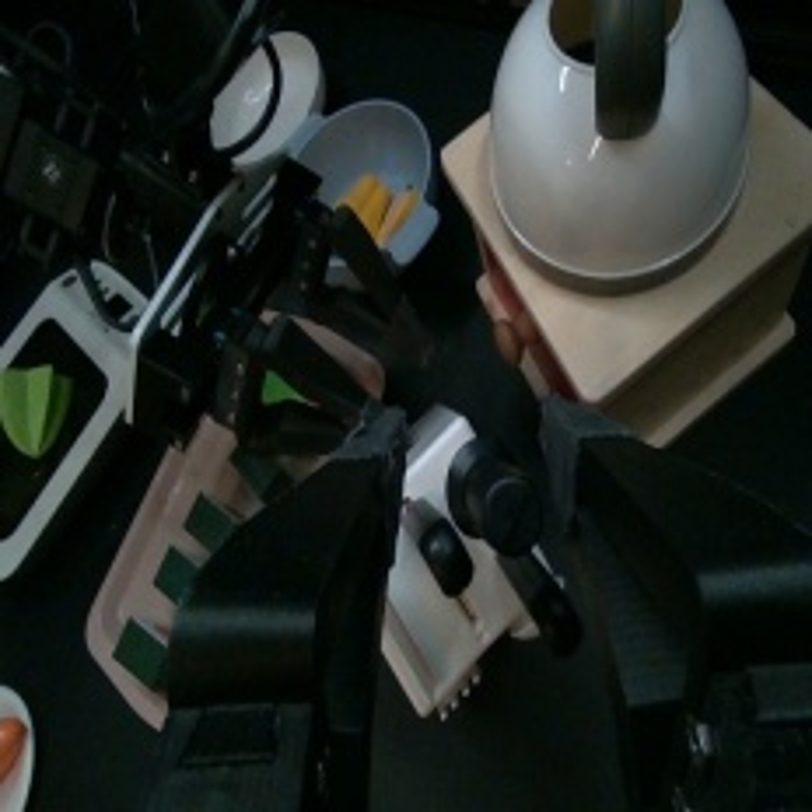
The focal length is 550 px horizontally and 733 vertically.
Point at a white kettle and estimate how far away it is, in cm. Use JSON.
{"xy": [621, 99], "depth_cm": 19.5}
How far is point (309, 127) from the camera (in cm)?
44.7
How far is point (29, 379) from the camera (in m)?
0.401
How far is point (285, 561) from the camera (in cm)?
8.1
